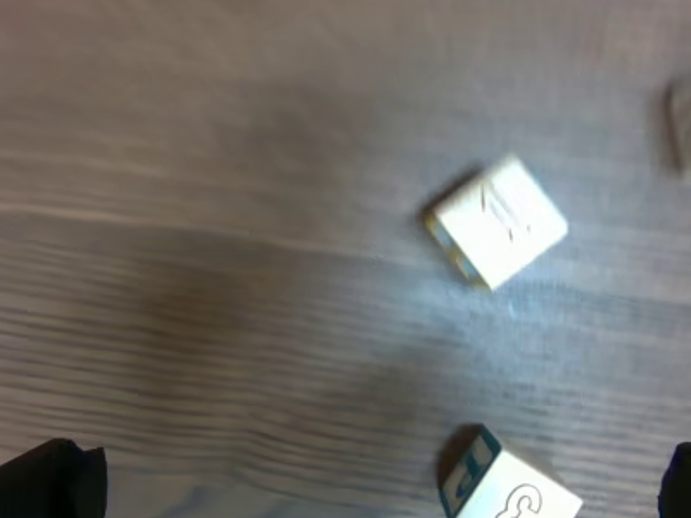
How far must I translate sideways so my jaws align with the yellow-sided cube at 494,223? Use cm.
4 cm right

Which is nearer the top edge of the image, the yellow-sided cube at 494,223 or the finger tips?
the yellow-sided cube at 494,223

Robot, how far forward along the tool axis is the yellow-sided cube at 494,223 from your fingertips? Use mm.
91 mm

